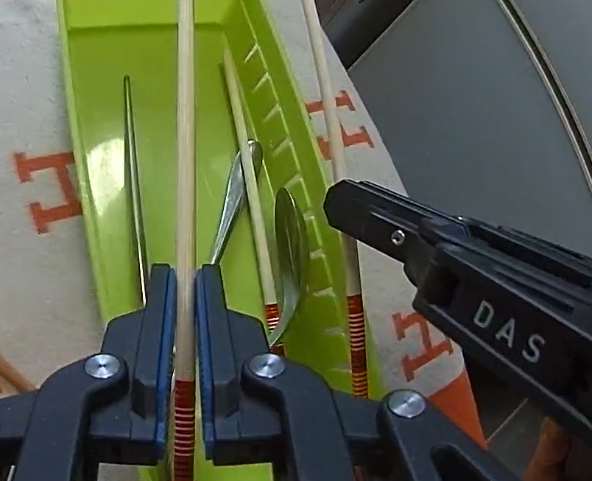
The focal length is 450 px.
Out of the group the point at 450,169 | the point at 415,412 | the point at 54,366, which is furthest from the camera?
the point at 450,169

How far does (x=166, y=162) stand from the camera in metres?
0.233

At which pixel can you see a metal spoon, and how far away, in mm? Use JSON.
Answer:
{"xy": [291, 244], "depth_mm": 231}

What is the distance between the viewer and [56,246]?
0.200 m

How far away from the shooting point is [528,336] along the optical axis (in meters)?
0.090

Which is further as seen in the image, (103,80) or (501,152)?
(501,152)

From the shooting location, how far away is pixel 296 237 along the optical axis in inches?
9.04

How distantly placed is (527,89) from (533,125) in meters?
0.048

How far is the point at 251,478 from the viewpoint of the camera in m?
0.219

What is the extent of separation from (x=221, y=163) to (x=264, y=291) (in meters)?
0.075

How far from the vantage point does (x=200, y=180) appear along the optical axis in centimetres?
24.1

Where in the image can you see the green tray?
(71, 60)

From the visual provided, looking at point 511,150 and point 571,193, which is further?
point 511,150

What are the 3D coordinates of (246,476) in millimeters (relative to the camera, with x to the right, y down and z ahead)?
(-19, 126, 218)

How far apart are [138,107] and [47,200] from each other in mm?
74

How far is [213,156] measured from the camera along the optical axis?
0.812ft

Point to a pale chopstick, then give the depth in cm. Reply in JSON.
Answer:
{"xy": [185, 133], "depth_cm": 13.7}

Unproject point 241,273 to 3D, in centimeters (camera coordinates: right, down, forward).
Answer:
(-2.8, 1.8, 24.0)

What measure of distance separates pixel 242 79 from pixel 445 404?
10.04 inches

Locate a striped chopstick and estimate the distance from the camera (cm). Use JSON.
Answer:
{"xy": [247, 163], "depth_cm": 24.9}

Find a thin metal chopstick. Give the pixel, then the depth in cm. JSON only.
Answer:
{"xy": [135, 192], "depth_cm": 21.6}

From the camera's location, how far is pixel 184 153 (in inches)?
5.33
